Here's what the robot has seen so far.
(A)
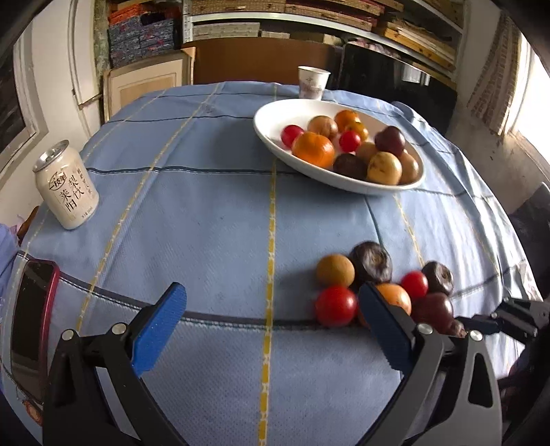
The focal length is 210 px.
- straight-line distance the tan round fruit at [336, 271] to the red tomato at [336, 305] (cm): 2.8
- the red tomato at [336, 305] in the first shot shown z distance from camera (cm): 12.4
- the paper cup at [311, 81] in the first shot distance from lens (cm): 38.7
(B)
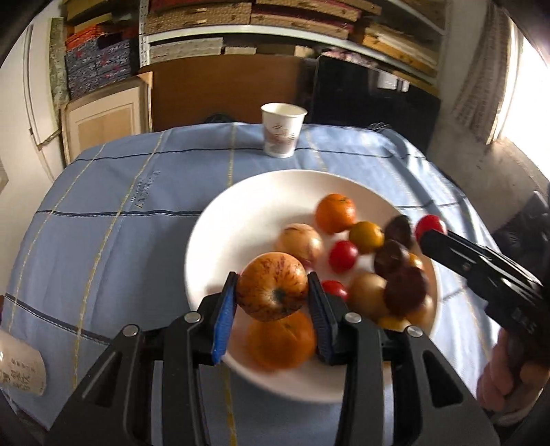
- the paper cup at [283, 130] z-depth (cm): 31.1
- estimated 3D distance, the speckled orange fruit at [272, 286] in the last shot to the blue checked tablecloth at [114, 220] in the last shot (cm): 24.5
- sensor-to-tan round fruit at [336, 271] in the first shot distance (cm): 14.3
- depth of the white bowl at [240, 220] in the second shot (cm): 22.3
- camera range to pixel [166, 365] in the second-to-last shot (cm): 10.8
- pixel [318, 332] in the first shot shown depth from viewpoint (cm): 13.4
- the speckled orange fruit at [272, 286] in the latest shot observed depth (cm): 10.2
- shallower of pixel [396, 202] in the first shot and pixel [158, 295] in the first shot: pixel [158, 295] in the first shot
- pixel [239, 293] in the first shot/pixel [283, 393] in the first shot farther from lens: pixel [239, 293] in the first shot
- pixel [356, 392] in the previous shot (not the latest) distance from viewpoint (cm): 10.3
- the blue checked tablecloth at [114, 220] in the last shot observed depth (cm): 22.3
